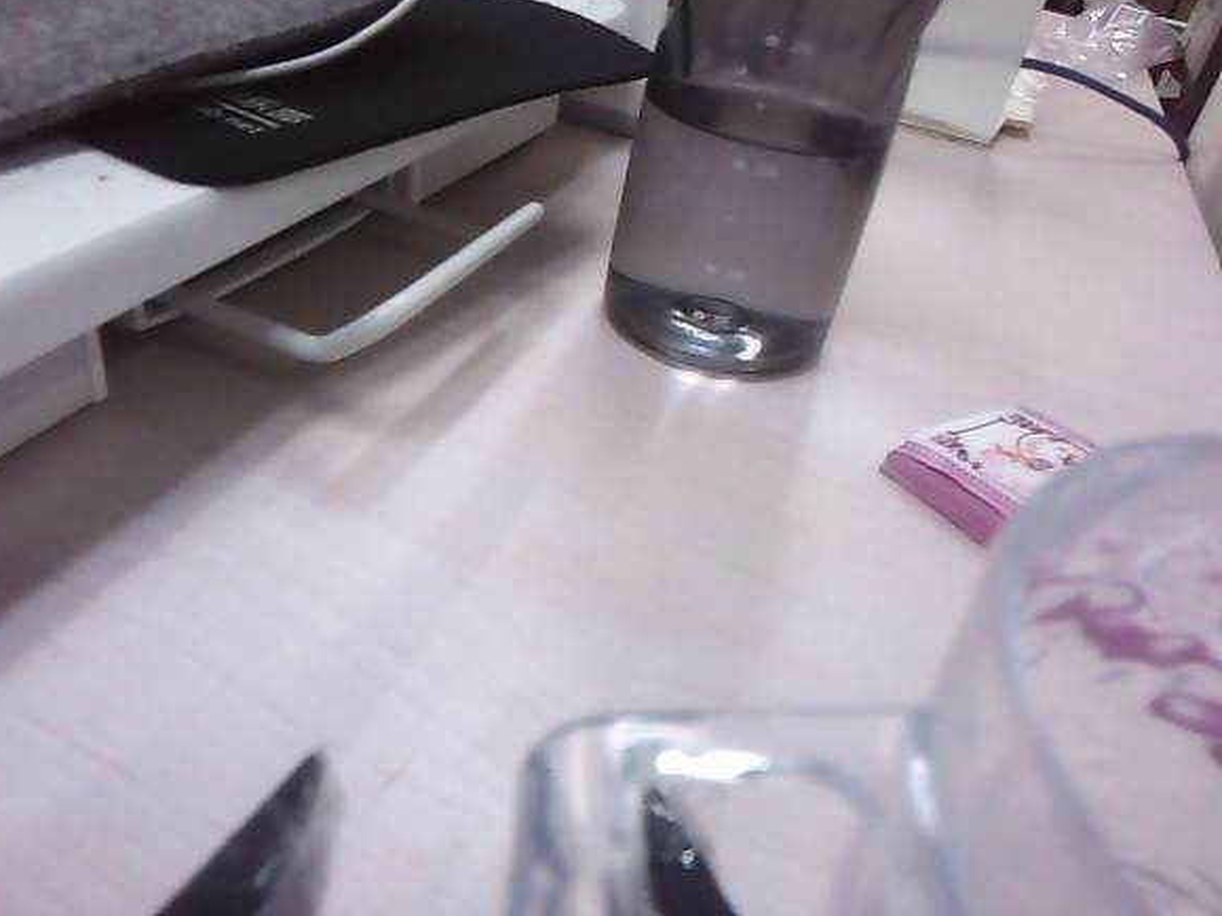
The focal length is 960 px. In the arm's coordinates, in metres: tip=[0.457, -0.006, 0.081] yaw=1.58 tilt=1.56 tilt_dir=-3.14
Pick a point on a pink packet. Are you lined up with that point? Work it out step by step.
Pink packet: pixel (993, 463)
Going straight down, the gripper lands: below the image
Gap right in the image ≈ 0.122 m
Gap up in the image ≈ 0.142 m
Image right, in the arm's axes = (cos(yaw), sin(yaw)) = (cos(1.58), sin(1.58)) = (-0.009, 1.000)
Image up, in the arm's axes = (-sin(yaw), cos(yaw)) = (-1.000, -0.009)
Move = gap right × image right + gap up × image up = 0.122 × (-0.009, 1.000) + 0.142 × (-1.000, -0.009) = (-0.143, 0.121) m
Goal = tip + move = (0.457, -0.006) + (-0.143, 0.121) = (0.314, 0.115) m
Distance to move = √((-0.143)² + 0.121²) = 0.187 m
Lined up (within 0.02 m)? 0.187 ≥ 0.02, so no
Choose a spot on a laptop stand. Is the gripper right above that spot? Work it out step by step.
Laptop stand: pixel (425, 292)
Going straight down, the gripper lands: below the image
Gap right in the image ≈ -0.023 m
Gap up in the image ≈ 0.141 m
Image right, in the arm's axes = (cos(yaw), sin(yaw)) = (cos(1.58), sin(1.58)) = (-0.009, 1.000)
Image up, in the arm's axes = (-sin(yaw), cos(yaw)) = (-1.000, -0.009)
Move = gap right × image right + gap up × image up = -0.023 × (-0.009, 1.000) + 0.141 × (-1.000, -0.009) = (-0.141, -0.024) m
Goal = tip + move = (0.457, -0.006) + (-0.141, -0.024) = (0.316, -0.030) m
Distance to move = √((-0.141)² + (-0.024)²) = 0.143 m
Lined up (within 0.02 m)? 0.143 ≥ 0.02, so no
